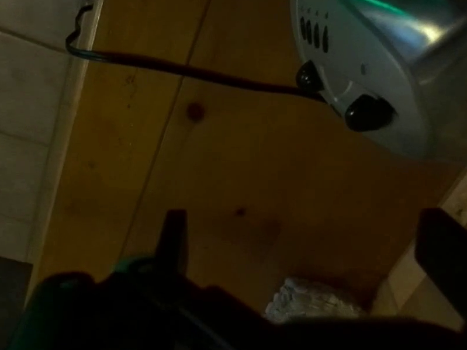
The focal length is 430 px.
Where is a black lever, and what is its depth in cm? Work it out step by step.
Pixel: (370, 112)
Endpoints: (355, 99), (379, 128)
Apparent span = √((379 - 355)² + (128 - 99)²) = 38 px
True span ≈ 2.3 cm
Distance = focal length × true span / apparent span = 430 × 2.3 / 38 = 26.0 cm
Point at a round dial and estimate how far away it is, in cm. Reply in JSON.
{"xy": [310, 76], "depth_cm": 29.8}
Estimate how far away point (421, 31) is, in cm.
20.9
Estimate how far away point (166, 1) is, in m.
0.358
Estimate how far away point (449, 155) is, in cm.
24.8
